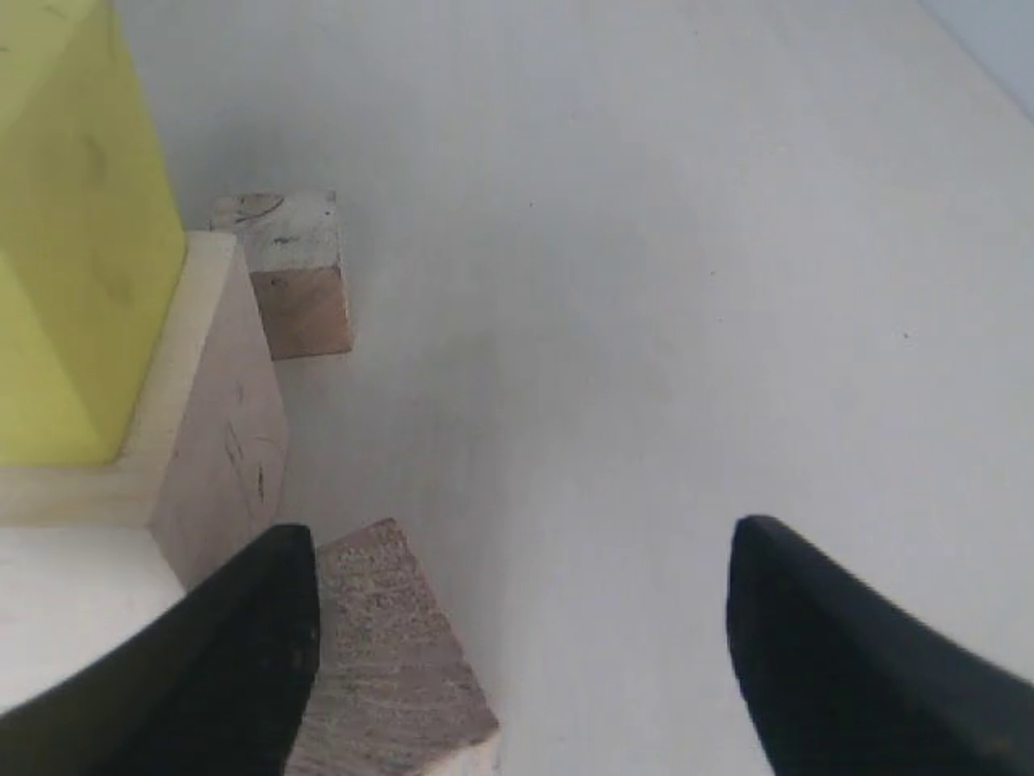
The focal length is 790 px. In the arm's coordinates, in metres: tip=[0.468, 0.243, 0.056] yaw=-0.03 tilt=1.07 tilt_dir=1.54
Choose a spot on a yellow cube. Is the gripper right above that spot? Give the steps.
Yellow cube: at (91, 233)
Going straight down, the gripper lands at: (509, 750)
Error right in the image ~ -0.074 m
Error up in the image ~ 0.051 m
Image right, in the arm's axes = (cos(yaw), sin(yaw)) = (cos(-0.03), sin(-0.03)) = (1.000, -0.030)
Image up, in the arm's axes = (-sin(yaw), cos(yaw)) = (0.030, 1.000)
Move = error right * image right + error up * image up = -0.074 * (1.000, -0.030) + 0.051 * (0.030, 1.000) = (-0.072, 0.053) m
New position = tip + move = (0.468, 0.243) + (-0.072, 0.053) = (0.396, 0.296) m
Length of the move = sqrt((-0.072)**2 + 0.053**2) = 0.089 m
Lined up (within 0.02 m)? 0.089 >= 0.02, so no
